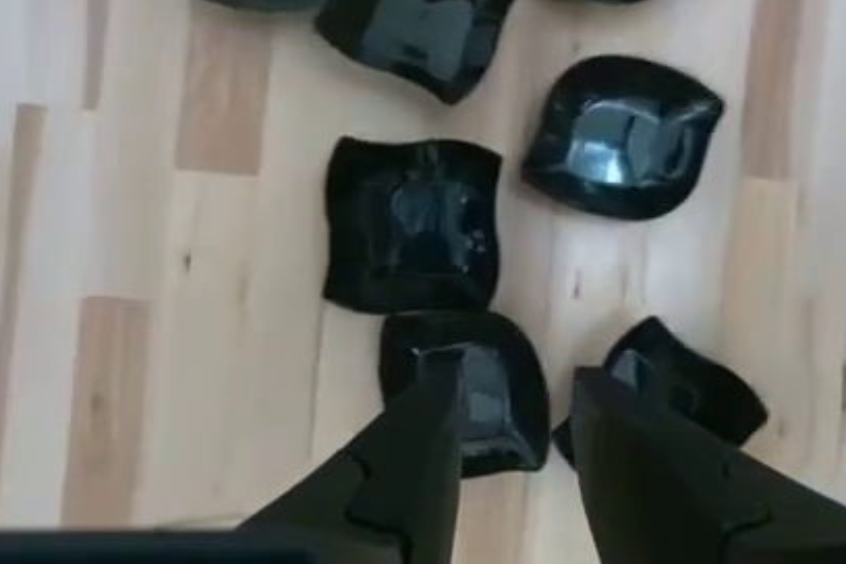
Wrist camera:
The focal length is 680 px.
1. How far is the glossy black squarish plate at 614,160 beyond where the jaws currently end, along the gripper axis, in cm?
Approx. 25.9 cm
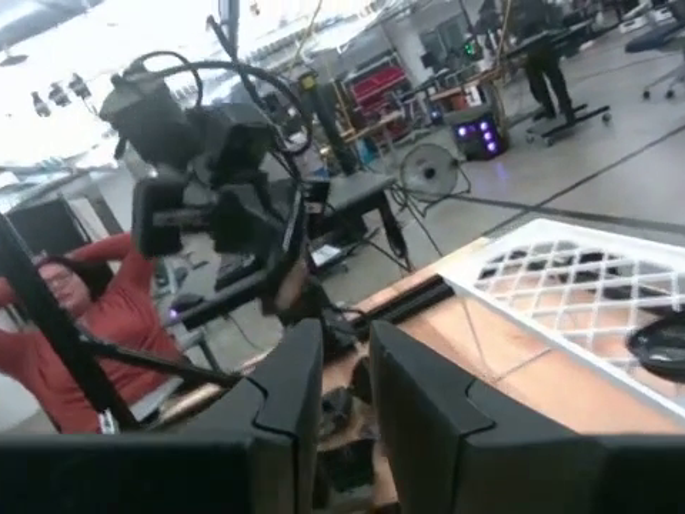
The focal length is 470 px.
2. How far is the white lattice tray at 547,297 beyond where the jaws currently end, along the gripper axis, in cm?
Approx. 25.7 cm
